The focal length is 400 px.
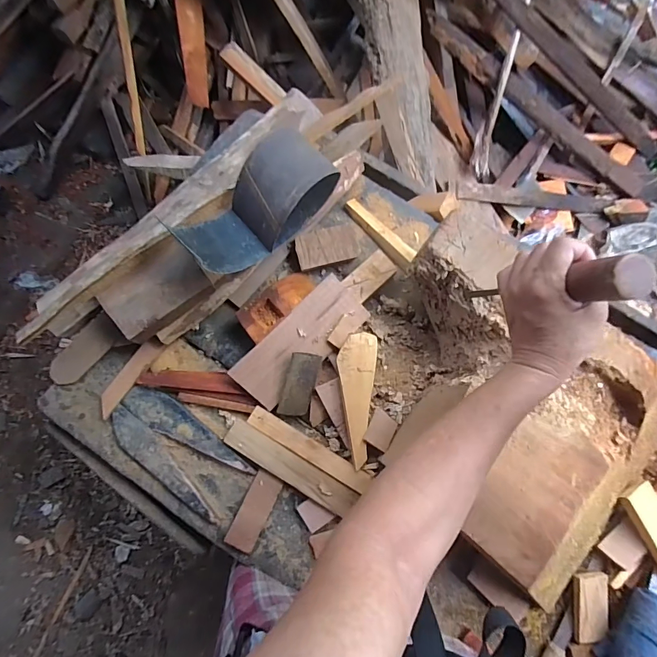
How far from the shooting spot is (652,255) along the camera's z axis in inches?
50.25

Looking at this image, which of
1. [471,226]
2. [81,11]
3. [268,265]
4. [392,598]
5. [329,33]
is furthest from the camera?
[329,33]

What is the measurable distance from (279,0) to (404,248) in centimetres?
75.0

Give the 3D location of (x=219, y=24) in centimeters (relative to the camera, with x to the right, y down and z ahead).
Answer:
(-31.1, -86.3, 113.8)

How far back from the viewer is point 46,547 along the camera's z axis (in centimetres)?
109.4

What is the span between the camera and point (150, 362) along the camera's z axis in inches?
24.11

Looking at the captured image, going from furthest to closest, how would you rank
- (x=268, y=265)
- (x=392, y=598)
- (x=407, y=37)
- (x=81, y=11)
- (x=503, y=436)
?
1. (x=81, y=11)
2. (x=407, y=37)
3. (x=268, y=265)
4. (x=503, y=436)
5. (x=392, y=598)

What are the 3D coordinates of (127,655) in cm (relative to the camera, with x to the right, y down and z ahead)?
(-53.9, 87.4, 107.3)

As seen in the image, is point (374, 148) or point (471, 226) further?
point (374, 148)

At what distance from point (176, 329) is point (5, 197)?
954 mm

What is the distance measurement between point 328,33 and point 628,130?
0.987 metres

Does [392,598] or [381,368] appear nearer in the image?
[392,598]

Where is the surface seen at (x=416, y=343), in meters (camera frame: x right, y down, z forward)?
(0.142, 0.025, 0.649)

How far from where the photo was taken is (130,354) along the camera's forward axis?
0.622 m

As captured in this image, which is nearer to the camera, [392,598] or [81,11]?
[392,598]

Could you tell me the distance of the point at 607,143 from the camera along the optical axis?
1.294 meters

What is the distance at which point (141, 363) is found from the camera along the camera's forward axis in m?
0.610

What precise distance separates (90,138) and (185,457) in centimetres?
106.2

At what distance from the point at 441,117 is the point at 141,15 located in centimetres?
90.4

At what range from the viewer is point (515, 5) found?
3.417 feet

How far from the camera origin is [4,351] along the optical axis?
110.9 centimetres

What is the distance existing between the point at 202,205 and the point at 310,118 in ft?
0.893

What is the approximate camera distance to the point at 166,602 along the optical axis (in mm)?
1084
